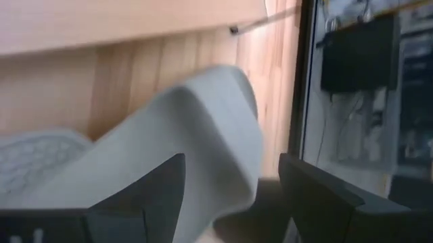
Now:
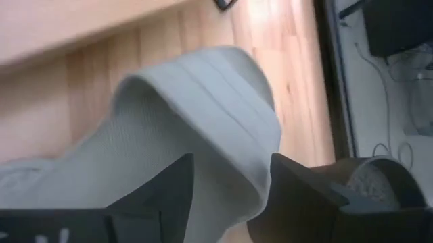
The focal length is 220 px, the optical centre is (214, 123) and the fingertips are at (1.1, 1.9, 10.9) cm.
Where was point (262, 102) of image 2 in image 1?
[254, 117]
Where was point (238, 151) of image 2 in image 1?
[242, 152]
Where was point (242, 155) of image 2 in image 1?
[244, 156]
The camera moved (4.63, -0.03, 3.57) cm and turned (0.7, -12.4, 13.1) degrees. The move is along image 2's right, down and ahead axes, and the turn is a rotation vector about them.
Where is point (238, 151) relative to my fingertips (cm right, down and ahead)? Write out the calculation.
In image 1: (242, 152)
Lens distortion: small
Corrected for the turn = (242, 152) rotated by (-0.7, 12.4, -13.1) degrees = (299, 143)
Parallax in x = 299 - 238 = 61 px
Pixels from centre = 299 - 214 = 85 px
Depth = (focal length * move right - pixels from centre * move ahead) / parallax = (220 * 4.63 - 85 * 3.57) / 61 = (1018.6 - 303.45) / 61 = 715.15 / 61 = 11.7 cm
Right of the camera = (x - centre x) * depth / focal length = (238 - 214) * 11.7 / 220 = 1.3 cm
Down from the camera = (y - centre y) * depth / focal length = (151 - 123) * 11.7 / 220 = 1.5 cm
From the fingertips = (right, down, depth) - fingertips = (1.3, 1.5, 11.7) - (1.1, 1.9, 10.9) = (0.2, -0.4, 0.8) cm
Between the fingers? maybe
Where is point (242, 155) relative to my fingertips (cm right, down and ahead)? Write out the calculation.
In image 1: (244, 156)
Lens distortion: small
Corrected for the turn = (244, 156) rotated by (-0.7, 12.4, -13.1) degrees = (302, 147)
Parallax in x = 302 - 242 = 60 px
Pixels from centre = 302 - 214 = 88 px
Depth = (focal length * move right - pixels from centre * move ahead) / parallax = (220 * 4.63 - 88 * 3.57) / 60 = (1018.6 - 314.16) / 60 = 704.44 / 60 = 11.7 cm
Right of the camera = (x - centre x) * depth / focal length = (242 - 214) * 11.7 / 220 = 1.5 cm
Down from the camera = (y - centre y) * depth / focal length = (155 - 123) * 11.7 / 220 = 1.7 cm
From the fingertips = (right, down, depth) - fingertips = (1.5, 1.7, 11.7) - (1.1, 1.9, 10.9) = (0.4, -0.2, 0.8) cm
Between the fingers? maybe
